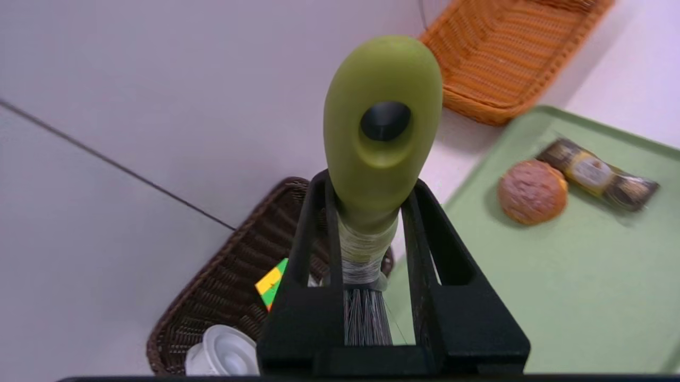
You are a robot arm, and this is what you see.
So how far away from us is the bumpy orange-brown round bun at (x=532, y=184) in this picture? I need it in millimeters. 379 mm
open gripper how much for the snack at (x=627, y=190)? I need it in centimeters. 3.6 cm
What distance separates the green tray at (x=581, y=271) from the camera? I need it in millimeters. 374 mm
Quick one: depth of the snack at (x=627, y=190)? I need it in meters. 0.363 m
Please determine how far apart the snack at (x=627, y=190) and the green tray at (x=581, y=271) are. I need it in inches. 3.9 in
